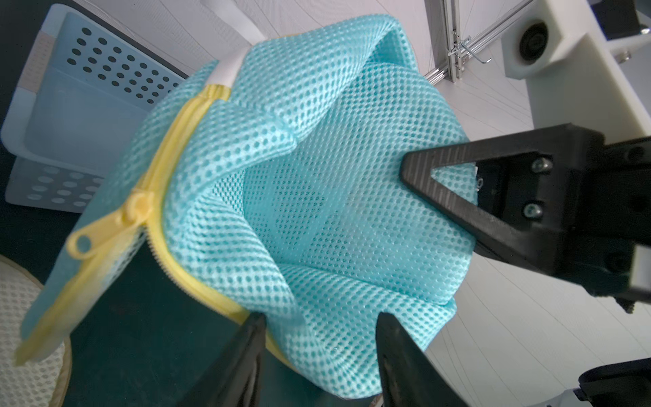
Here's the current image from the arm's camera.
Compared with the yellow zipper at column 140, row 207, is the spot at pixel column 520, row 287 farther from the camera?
Yes.
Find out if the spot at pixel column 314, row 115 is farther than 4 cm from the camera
Yes.
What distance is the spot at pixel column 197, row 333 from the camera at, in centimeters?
Approximately 28.1 cm.
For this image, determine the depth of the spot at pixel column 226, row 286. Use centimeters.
Approximately 8.5 cm.
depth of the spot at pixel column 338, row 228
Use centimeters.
Approximately 12.2 cm.
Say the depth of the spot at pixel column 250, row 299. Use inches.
Approximately 3.5 in.
